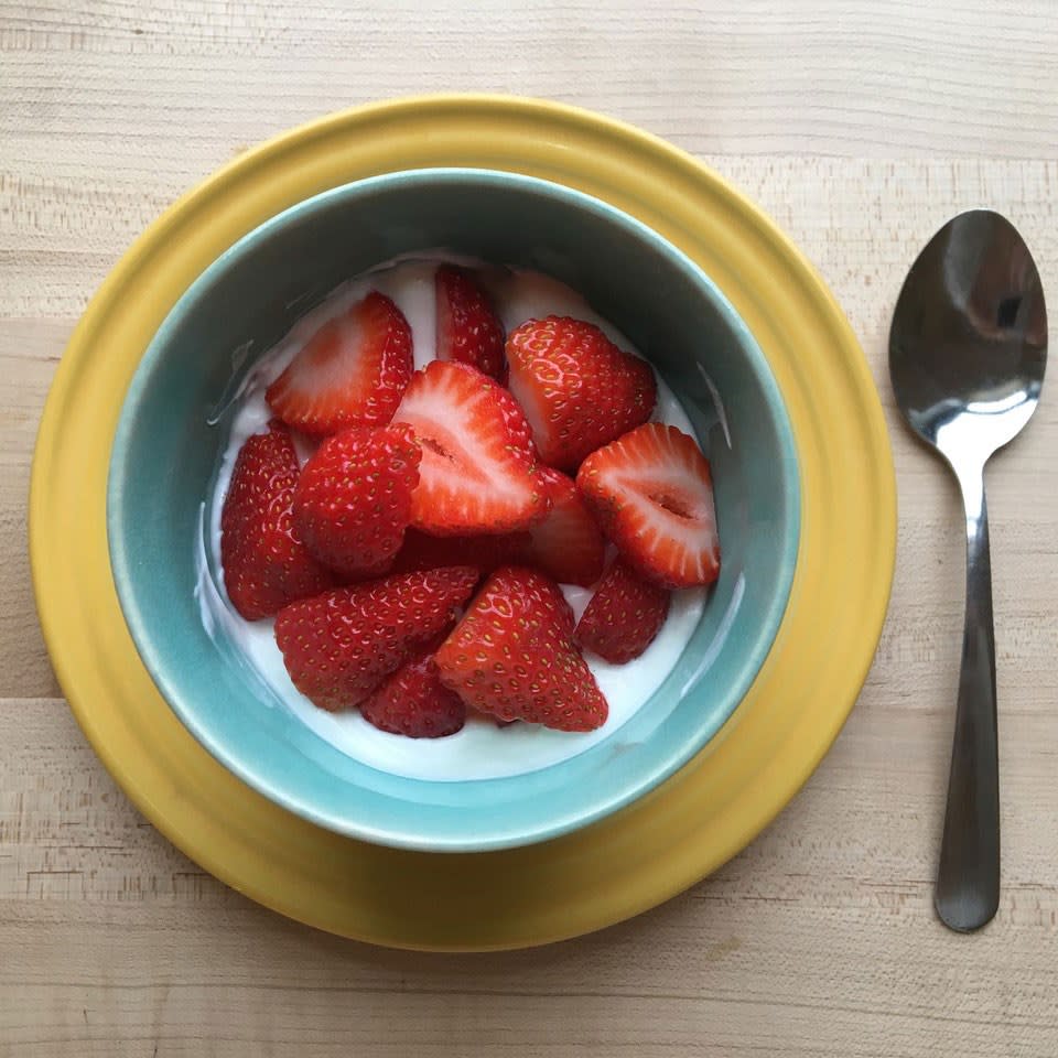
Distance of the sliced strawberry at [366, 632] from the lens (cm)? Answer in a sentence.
Looking through the camera, the sliced strawberry at [366, 632] is about 34.8 cm away.
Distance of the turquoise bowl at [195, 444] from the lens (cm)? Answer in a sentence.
Looking through the camera, the turquoise bowl at [195, 444] is about 35.7 cm away.
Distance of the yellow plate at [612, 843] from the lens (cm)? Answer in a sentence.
Looking through the camera, the yellow plate at [612, 843] is about 36.0 cm away.
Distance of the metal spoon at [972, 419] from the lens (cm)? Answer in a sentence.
Looking through the camera, the metal spoon at [972, 419] is about 37.9 cm away.
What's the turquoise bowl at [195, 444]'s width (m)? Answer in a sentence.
The width of the turquoise bowl at [195, 444] is 0.138 m.
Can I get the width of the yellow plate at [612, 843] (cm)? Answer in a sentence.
The width across the yellow plate at [612, 843] works out to 18.1 cm.
